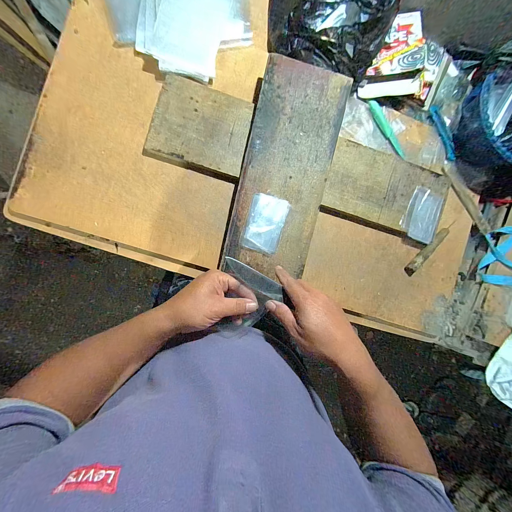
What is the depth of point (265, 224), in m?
0.48
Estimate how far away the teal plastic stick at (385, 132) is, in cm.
54.8
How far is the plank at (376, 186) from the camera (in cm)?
54.8
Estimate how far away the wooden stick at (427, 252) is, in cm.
56.6
